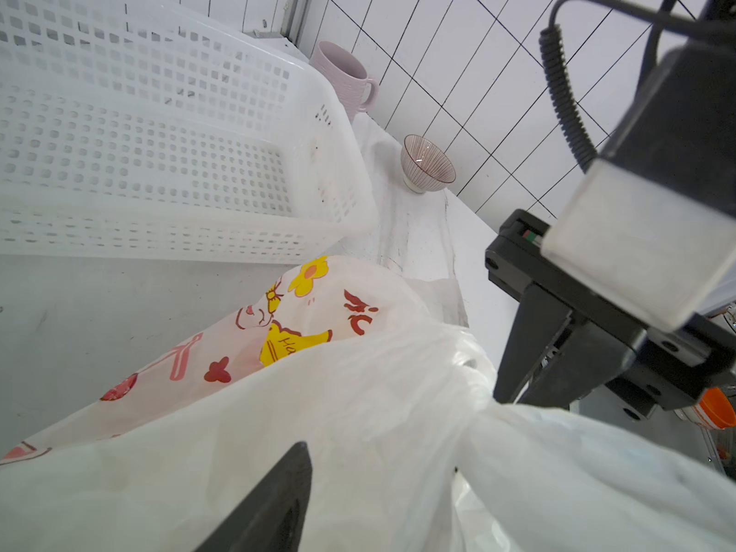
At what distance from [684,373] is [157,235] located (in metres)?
0.34

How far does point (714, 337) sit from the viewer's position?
0.10 metres

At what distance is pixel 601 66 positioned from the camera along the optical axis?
47.6 cm

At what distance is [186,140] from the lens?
39.8 centimetres

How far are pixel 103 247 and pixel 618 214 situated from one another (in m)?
0.33

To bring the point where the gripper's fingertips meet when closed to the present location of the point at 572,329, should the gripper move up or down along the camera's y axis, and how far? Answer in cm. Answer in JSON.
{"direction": "up", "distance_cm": 3.0}

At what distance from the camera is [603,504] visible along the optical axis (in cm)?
6.1

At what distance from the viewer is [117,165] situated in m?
0.34

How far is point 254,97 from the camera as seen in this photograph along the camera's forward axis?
42.2 cm

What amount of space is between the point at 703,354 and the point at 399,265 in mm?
362

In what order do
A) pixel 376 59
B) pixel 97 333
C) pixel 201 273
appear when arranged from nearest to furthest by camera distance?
1. pixel 97 333
2. pixel 201 273
3. pixel 376 59

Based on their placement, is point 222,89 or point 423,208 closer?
point 222,89

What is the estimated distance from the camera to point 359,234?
0.31 metres

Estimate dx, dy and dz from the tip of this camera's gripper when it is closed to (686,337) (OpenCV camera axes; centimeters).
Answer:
(11.2, -2.8, 1.2)

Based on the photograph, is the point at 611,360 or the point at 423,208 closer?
the point at 611,360

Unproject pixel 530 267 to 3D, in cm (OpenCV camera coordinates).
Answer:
(7.4, -0.3, 13.0)

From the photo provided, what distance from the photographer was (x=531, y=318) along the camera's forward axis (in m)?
0.12

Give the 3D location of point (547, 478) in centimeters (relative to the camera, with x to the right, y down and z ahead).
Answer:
(4.6, 4.9, 7.4)

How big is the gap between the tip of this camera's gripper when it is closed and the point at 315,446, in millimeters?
66

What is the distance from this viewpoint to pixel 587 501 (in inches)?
2.47

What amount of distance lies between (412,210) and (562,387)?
1.490 feet

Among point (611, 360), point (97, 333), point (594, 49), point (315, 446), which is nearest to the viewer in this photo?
point (611, 360)

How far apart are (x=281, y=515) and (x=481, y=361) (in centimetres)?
9.6

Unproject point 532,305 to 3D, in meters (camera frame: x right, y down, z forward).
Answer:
(0.072, 0.012, 0.125)

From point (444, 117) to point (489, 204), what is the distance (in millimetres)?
206

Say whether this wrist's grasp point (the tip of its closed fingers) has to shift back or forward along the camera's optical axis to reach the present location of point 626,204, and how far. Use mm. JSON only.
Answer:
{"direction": "back", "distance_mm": 36}

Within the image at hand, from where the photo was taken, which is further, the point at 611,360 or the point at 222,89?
the point at 222,89
